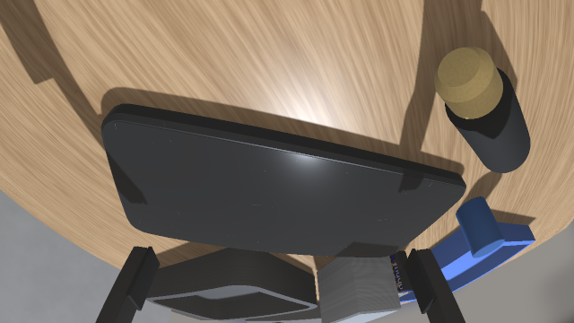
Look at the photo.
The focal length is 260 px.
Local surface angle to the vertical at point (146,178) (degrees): 90°
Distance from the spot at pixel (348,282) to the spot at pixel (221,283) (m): 0.072m
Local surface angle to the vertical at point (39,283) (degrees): 0°
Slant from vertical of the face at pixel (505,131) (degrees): 89°
